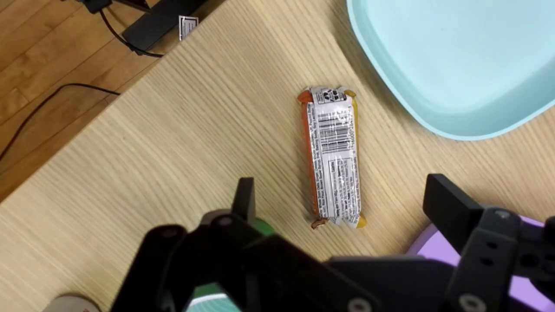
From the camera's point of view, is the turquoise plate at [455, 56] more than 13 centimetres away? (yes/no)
Yes
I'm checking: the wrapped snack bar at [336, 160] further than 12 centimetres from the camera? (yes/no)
Yes
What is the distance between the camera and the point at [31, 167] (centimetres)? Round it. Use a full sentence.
Along the camera's viewing axis, the point at [31, 167] is 105 centimetres out.
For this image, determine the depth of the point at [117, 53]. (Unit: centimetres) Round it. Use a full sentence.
Measured from the camera, the point at [117, 53] is 95 centimetres away.
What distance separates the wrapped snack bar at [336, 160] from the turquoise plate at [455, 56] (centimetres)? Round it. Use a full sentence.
Measured in 3D, the distance from the wrapped snack bar at [336, 160] to the turquoise plate at [455, 56] is 13 centimetres.
